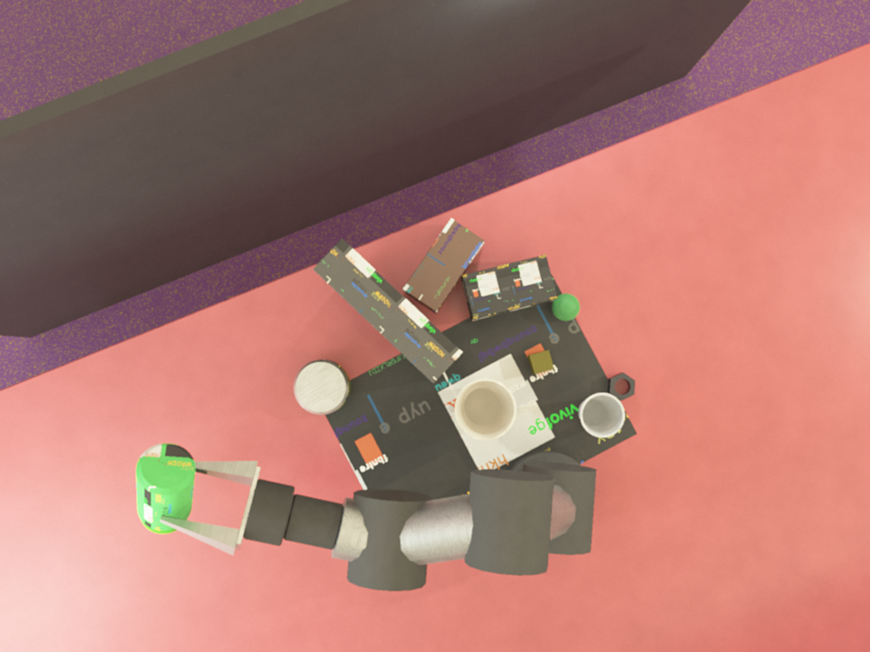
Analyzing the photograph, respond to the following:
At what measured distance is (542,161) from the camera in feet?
7.358

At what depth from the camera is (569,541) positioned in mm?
1225

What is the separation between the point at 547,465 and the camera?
1.291 meters

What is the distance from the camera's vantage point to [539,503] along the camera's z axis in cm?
109.0

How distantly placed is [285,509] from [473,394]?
384 mm

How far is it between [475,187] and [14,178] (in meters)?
1.251

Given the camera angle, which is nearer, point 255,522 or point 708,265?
point 255,522

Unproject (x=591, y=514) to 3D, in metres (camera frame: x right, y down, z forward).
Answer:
(0.220, 0.266, 1.251)

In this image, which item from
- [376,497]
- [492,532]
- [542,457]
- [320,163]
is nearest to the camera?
[492,532]

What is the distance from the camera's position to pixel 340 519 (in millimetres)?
1159

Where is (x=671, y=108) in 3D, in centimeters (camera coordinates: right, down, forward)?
(59.9, -55.1, 224.8)

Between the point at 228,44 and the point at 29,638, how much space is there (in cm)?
96.7

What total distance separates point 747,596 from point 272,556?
2.444ft

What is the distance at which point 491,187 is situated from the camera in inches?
88.18

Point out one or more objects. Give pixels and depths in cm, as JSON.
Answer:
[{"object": "cup", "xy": [602, 415], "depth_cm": 139.7}, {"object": "nut", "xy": [630, 386], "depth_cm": 138.6}]

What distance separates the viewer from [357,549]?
1.151 m

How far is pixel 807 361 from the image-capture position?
1405 millimetres

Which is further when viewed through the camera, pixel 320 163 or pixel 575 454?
pixel 320 163
